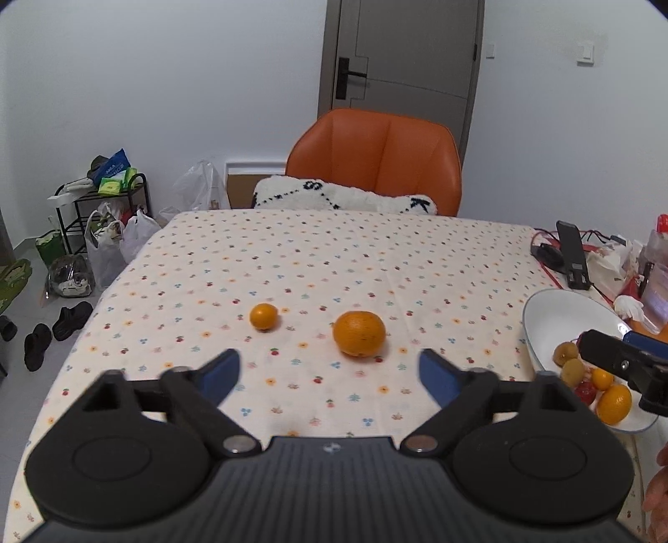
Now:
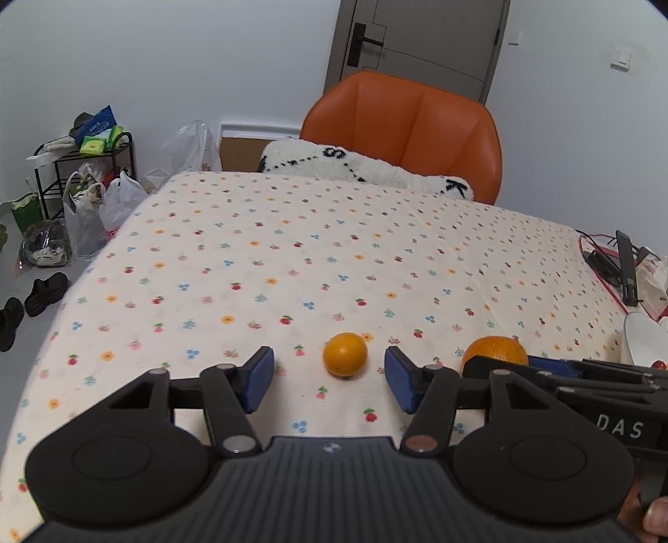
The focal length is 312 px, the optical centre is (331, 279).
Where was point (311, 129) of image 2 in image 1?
[294, 166]
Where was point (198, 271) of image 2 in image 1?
[187, 276]
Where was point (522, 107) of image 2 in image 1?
[503, 118]
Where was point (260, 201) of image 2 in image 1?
[235, 230]
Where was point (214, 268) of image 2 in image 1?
[198, 274]
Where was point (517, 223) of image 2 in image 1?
[460, 228]
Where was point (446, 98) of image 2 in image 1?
[410, 124]
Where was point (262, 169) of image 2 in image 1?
[254, 204]
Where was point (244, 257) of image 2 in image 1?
[217, 267]
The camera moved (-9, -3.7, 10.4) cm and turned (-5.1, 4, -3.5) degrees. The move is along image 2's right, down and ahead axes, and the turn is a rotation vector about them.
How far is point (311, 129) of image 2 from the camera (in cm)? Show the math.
In image 1: (294, 166)
Lens distortion: too large to triangulate
Estimated depth ≈ 66.6 cm
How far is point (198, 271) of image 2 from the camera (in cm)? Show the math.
In image 1: (187, 276)
Lens distortion: too large to triangulate
Estimated depth ≈ 21.7 cm
